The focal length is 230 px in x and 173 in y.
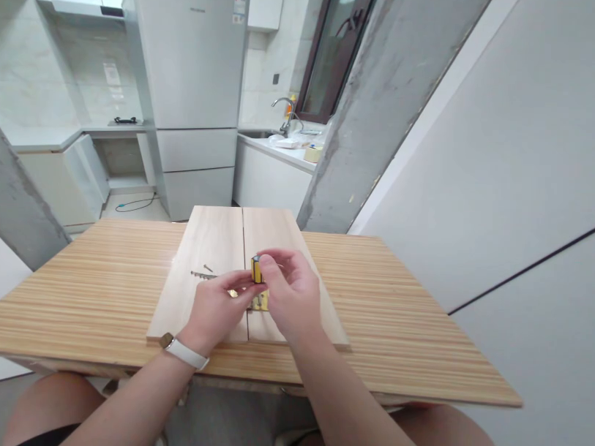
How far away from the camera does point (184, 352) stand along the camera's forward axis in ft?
0.81

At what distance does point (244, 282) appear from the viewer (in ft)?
1.15

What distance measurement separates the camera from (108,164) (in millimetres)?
1960

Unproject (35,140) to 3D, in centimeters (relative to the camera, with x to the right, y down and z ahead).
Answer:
(-191.5, -83.7, 122.1)

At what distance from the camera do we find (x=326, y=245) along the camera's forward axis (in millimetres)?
733

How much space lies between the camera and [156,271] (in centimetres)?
43.7

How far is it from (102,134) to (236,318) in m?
2.35

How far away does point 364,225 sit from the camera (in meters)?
0.92

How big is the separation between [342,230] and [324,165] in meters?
0.31

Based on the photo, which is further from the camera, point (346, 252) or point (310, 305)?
point (346, 252)

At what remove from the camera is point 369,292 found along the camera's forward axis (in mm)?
570

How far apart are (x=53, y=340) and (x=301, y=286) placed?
0.43 m

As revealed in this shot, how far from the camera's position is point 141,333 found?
32.5 centimetres

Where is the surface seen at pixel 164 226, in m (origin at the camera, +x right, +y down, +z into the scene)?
(-0.388, 0.012, 0.599)

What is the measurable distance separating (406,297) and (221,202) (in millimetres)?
1538

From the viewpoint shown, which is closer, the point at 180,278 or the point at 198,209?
the point at 180,278

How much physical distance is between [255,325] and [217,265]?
187 mm

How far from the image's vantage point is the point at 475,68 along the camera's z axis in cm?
60.9

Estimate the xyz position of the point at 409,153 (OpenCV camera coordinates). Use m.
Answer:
(0.275, -0.240, 0.725)

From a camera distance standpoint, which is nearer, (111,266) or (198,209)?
(111,266)

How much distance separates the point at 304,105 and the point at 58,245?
2200mm
